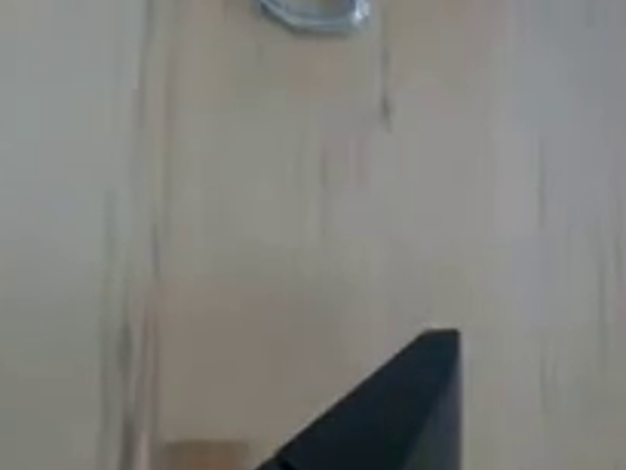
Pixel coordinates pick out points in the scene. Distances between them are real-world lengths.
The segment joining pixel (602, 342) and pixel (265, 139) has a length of 54 millimetres.
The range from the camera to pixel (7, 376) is 138 millimetres.
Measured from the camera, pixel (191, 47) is 143 millimetres away.
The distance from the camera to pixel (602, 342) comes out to 135 millimetres.
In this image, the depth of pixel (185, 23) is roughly 143 millimetres.
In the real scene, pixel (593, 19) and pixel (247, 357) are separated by 69 millimetres, point to point.
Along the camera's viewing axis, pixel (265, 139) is 141 millimetres out.
